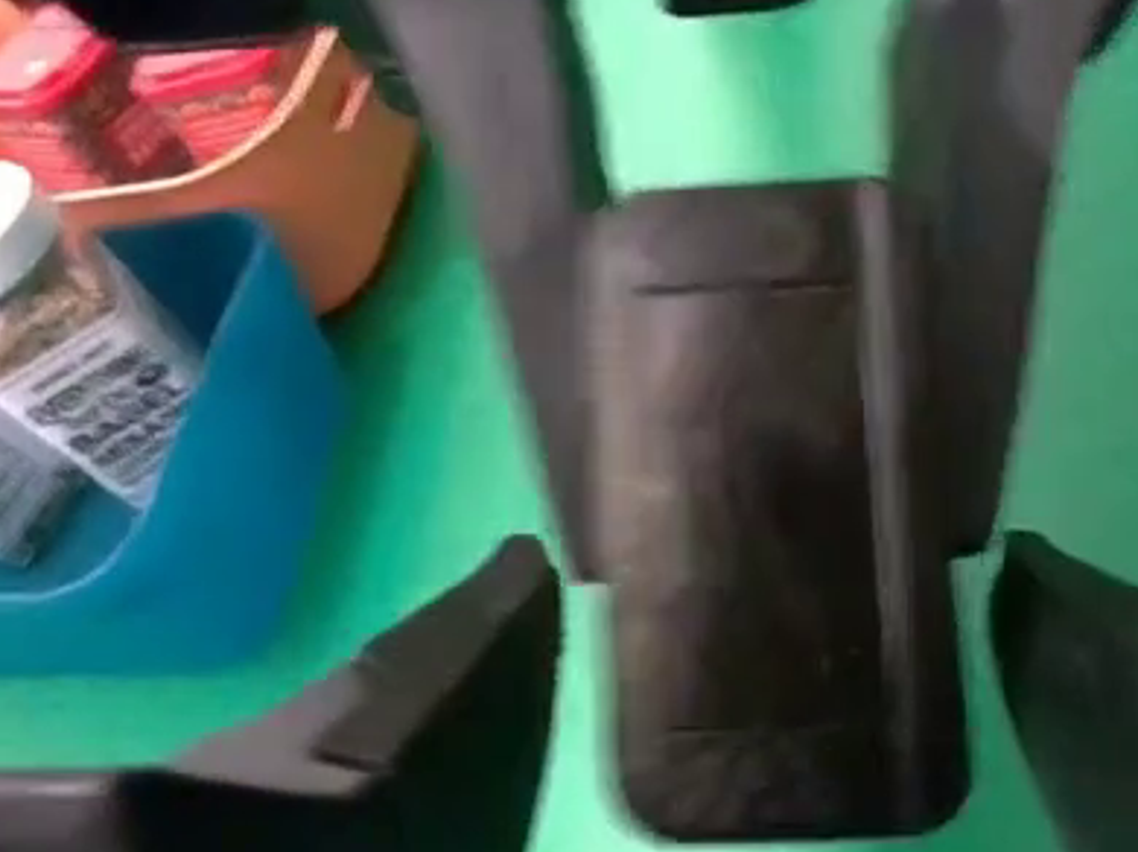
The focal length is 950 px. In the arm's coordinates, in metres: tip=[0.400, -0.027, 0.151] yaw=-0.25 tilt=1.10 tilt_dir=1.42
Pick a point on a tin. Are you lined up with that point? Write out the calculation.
Tin: pixel (763, 497)
Going straight down, the gripper lands at: (773, 583)
Error right in the image ≈ 0.003 m
Error up in the image ≈ -0.012 m, ignoring height (the point only appears above the landing spot because of the viewpoint)
Image right, in the arm's axes = (cos(yaw), sin(yaw)) = (cos(-0.25), sin(-0.25)) = (0.969, -0.247)
Image up, in the arm's axes = (-sin(yaw), cos(yaw)) = (0.247, 0.969)
Move = error right × image right + error up × image up = 0.003 × (0.969, -0.247) + (-0.012) × (0.247, 0.969) = (0.000, -0.012) m
Target = tip + move = (0.400, -0.027) + (0.000, -0.012) = (0.400, -0.039) m
Length of the move = √(0.000² + (-0.012)²) = 0.012 m
Lined up (within 0.02 m)? 0.012 < 0.02, so yes
